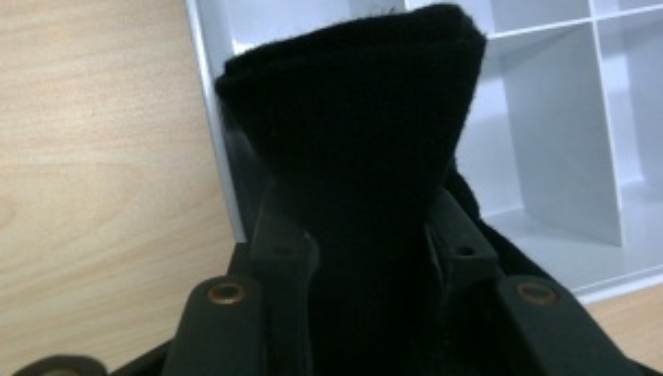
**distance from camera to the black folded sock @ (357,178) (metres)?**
It's roughly 0.080 m from the lens.

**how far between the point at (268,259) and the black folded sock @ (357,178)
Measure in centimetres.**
Roughly 2.0 cm.

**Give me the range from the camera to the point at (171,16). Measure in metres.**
About 0.180 m.

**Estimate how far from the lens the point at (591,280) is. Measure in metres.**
That's 0.141 m.

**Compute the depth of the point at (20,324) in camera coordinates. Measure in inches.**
Around 6.9 in.

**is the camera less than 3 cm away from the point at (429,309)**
no

